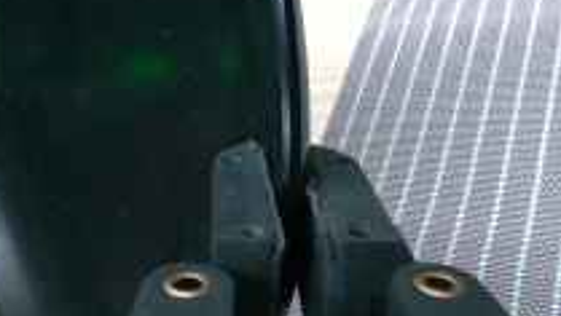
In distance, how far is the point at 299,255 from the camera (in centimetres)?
9.5

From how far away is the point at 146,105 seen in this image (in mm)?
171

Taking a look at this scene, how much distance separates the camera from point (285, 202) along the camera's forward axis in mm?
95

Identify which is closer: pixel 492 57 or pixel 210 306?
pixel 210 306

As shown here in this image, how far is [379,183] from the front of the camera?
27.0cm

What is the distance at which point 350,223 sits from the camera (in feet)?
0.267

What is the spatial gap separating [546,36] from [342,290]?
0.787ft

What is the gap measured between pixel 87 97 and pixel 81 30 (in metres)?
0.022

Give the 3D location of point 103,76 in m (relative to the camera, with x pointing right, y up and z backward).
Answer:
(-0.057, 0.026, -0.182)

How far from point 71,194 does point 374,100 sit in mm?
162

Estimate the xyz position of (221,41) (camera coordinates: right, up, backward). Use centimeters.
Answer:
(-1.4, 2.8, -13.7)

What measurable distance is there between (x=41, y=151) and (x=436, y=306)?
179 mm

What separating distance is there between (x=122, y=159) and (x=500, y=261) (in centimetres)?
14.5

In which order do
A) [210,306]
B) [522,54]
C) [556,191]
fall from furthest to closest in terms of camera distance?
[522,54]
[556,191]
[210,306]

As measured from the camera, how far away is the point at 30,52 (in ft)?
0.682

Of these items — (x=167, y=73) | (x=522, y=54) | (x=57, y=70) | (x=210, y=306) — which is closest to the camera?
(x=210, y=306)

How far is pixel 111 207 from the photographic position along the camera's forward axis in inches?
7.41

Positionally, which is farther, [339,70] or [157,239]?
[339,70]

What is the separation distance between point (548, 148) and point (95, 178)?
0.585ft

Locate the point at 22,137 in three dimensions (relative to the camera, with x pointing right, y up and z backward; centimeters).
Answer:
(-10.0, 0.8, -21.7)

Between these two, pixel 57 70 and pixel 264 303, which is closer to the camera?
pixel 264 303

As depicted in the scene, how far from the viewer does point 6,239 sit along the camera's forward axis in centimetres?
22.8

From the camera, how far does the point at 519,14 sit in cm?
29.1
